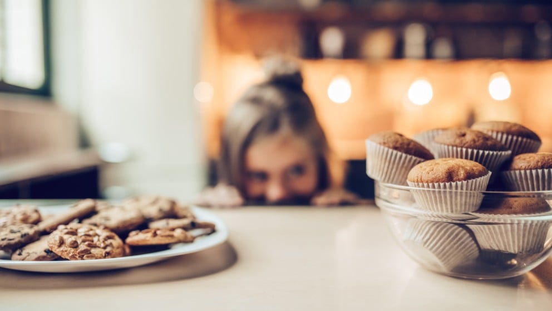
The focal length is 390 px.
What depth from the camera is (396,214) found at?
1.58ft

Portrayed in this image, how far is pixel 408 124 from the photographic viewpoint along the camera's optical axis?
3303mm

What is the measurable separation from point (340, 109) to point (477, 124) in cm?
287

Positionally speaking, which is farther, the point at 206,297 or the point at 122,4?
the point at 122,4

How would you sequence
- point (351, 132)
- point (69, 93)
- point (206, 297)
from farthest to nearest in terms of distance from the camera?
point (351, 132)
point (69, 93)
point (206, 297)

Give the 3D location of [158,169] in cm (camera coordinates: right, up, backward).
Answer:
(-95, -11, -314)

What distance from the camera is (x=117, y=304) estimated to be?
391 millimetres

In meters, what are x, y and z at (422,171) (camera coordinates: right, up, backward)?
(0.17, -0.02, -0.44)

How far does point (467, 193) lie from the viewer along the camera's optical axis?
40cm

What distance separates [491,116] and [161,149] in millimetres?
2766

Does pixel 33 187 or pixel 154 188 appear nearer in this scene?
pixel 33 187

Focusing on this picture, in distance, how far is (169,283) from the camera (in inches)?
17.6

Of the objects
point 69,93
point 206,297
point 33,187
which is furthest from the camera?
point 69,93

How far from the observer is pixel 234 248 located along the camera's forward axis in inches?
23.4

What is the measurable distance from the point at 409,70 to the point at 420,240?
3085 millimetres

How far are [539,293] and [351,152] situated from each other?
2.80 meters

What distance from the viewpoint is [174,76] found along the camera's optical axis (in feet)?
10.2

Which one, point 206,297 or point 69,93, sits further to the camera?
point 69,93

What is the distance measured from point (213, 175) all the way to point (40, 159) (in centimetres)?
98

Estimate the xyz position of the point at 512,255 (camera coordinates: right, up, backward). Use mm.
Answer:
(263, -111, -431)

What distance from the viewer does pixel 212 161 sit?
274cm

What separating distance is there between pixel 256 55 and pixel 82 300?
2902 millimetres

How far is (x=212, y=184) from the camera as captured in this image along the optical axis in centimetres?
240
